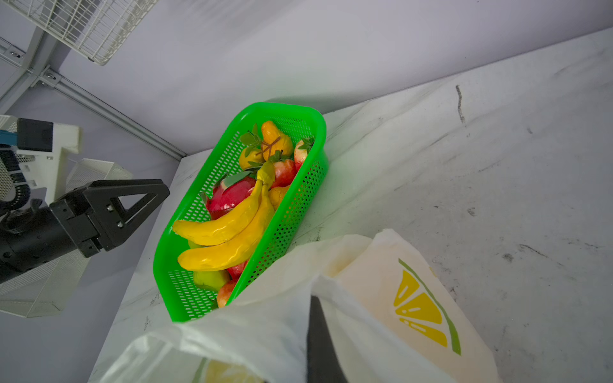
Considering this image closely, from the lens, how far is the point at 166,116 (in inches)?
24.89

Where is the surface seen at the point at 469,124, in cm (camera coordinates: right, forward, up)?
(23.8, 30.6, 8.1)

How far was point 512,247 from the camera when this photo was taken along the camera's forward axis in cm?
23.2

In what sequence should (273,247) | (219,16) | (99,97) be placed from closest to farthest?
1. (273,247)
2. (219,16)
3. (99,97)

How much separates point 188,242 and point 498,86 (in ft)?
1.870

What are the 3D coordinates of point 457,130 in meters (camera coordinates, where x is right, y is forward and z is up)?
(0.225, 0.312, 0.075)

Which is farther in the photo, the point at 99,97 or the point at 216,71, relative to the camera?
the point at 99,97

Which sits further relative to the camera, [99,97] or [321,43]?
[99,97]

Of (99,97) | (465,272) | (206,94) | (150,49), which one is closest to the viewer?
(465,272)

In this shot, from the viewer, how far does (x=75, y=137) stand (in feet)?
0.790

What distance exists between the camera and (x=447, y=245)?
0.863ft

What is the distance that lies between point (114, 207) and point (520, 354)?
43.9 cm

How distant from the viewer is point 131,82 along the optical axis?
54.1cm

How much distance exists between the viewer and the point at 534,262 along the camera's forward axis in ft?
0.718

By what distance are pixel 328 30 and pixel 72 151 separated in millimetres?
376

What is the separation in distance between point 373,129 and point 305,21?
20.0 cm

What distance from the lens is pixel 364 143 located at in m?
0.388

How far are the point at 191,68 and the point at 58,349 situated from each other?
28.18 inches

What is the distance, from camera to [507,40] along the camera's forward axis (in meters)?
0.314

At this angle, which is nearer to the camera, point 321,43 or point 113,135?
point 321,43

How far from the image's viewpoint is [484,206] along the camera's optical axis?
0.259m

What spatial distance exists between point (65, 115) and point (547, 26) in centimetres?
101.2

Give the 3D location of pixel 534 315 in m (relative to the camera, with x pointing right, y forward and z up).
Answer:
(0.221, 0.205, -0.117)
